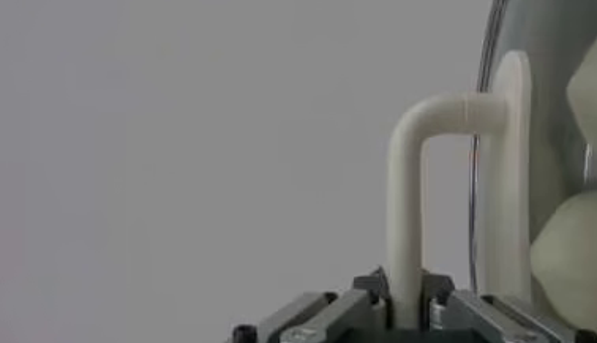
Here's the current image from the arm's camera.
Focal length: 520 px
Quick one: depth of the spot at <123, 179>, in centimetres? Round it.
54 centimetres
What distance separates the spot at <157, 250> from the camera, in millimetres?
530 millimetres
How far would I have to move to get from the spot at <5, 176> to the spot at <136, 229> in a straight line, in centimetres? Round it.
14 centimetres
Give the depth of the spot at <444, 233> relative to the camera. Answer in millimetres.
513 millimetres
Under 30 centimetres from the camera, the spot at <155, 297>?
No
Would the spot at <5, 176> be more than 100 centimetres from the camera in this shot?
No
